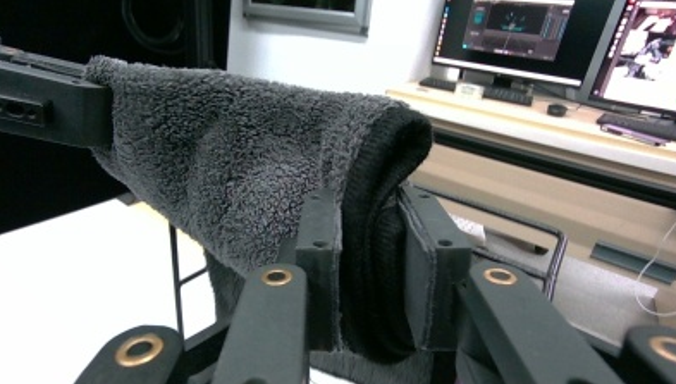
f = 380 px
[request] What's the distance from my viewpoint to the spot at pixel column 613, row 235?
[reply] Its depth is about 1171 millimeters.
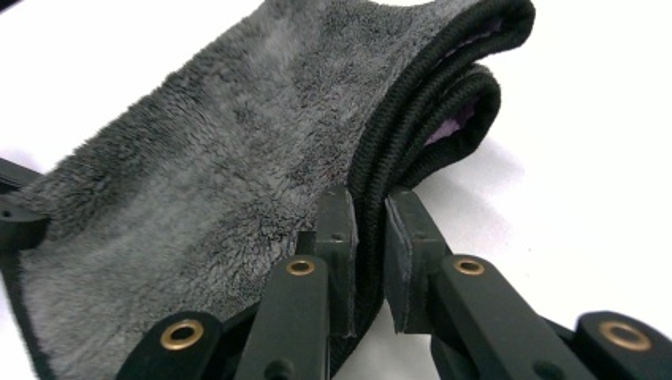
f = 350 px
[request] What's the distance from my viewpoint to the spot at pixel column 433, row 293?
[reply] Its depth is about 70 millimeters.
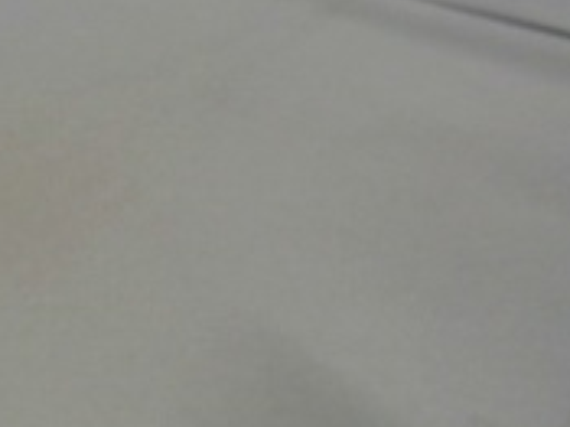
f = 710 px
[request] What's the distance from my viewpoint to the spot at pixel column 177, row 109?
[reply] Its depth is about 231 millimeters.
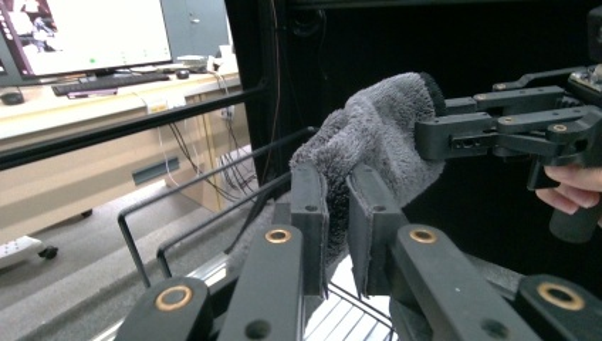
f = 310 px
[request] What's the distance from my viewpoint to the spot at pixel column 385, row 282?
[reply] Its depth is about 79 millimeters.
